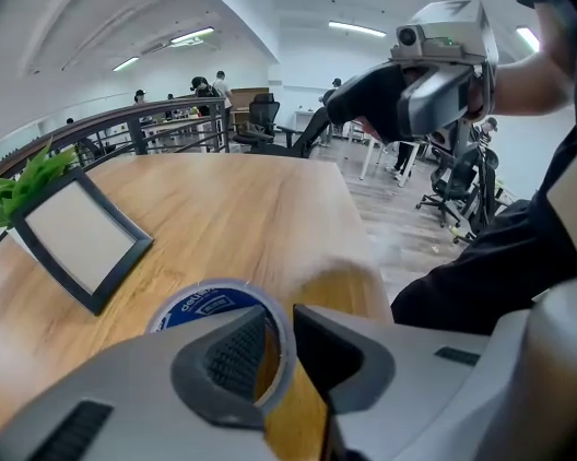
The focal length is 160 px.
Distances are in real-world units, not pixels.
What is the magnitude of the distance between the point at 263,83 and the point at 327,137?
2.281 m

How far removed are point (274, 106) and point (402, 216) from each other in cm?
225.9

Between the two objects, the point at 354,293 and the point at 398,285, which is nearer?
the point at 354,293

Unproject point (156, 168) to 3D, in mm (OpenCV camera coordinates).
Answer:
(-380, -179, 378)

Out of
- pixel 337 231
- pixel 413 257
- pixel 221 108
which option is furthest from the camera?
pixel 221 108

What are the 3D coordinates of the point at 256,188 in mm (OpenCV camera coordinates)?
(-62, -82, 310)

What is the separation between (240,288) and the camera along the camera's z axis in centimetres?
10.9

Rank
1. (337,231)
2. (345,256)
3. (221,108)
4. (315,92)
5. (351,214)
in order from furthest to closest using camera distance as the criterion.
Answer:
(315,92) → (221,108) → (351,214) → (337,231) → (345,256)

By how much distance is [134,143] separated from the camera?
2.240ft

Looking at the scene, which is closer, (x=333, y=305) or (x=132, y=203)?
(x=333, y=305)

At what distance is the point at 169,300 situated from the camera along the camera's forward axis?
0.092 m

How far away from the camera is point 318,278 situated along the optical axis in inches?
6.76

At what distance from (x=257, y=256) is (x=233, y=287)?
3.21 inches

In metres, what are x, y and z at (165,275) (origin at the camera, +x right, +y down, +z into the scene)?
(-0.132, 0.050, 0.149)

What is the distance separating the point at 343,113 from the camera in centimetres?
12.7

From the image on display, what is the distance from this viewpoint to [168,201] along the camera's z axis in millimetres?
253

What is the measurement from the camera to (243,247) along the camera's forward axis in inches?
7.63

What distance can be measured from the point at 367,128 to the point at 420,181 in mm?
3597

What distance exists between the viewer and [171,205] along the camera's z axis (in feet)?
0.801

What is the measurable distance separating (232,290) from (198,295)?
25 mm

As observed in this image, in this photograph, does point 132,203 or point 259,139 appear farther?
point 259,139

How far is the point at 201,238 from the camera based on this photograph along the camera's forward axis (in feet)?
0.644

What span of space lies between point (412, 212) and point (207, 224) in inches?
89.49
